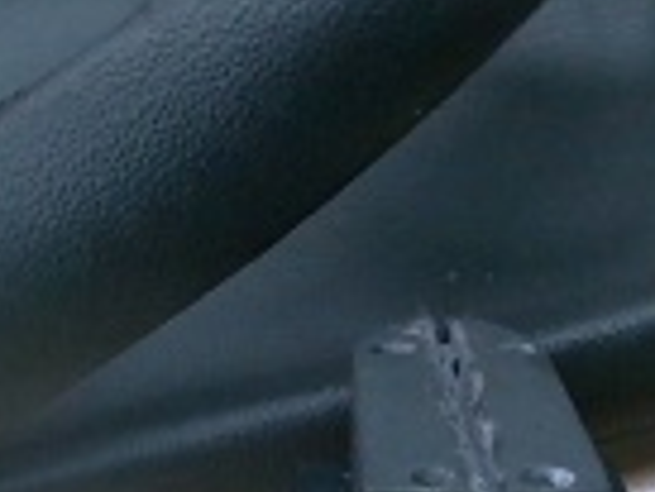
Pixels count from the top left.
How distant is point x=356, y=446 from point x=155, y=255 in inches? About 0.9 inches
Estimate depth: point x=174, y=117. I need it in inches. About 3.2 inches
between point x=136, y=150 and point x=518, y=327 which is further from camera Point x=518, y=327
